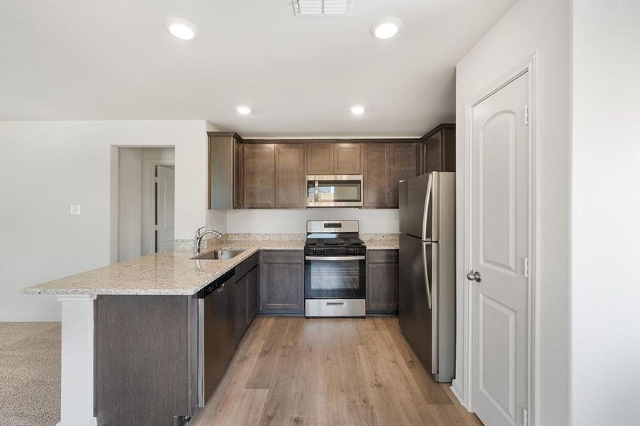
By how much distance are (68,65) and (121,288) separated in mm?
1731

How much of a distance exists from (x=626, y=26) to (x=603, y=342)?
125cm

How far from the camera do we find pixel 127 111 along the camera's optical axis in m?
2.95

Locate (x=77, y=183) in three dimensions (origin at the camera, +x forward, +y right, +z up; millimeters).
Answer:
(3279, -2885, 349)

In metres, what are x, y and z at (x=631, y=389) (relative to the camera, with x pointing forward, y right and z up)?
(1.09, 1.24, -0.70)

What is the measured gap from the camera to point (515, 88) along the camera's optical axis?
1389 mm

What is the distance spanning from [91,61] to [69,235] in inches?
91.3

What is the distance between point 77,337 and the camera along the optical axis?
156cm

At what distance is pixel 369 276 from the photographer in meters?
3.40

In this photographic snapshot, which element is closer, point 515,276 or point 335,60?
point 515,276

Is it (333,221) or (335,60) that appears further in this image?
(333,221)

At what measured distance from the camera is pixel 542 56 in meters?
1.21

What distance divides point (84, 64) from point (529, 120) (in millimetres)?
2850

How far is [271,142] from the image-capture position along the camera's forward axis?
3.73 m

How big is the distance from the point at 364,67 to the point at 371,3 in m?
0.63

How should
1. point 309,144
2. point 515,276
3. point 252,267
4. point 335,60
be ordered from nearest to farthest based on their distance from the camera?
point 515,276 → point 335,60 → point 252,267 → point 309,144

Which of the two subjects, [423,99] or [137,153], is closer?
[423,99]

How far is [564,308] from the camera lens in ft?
3.62

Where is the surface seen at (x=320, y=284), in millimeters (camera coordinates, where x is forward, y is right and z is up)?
(3385, 4, -882)

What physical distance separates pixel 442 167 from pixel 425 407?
7.41ft

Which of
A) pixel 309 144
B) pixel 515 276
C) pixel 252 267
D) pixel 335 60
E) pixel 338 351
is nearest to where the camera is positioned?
pixel 515 276

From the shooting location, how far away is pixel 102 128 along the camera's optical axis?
326 cm

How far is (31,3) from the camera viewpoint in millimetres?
1422
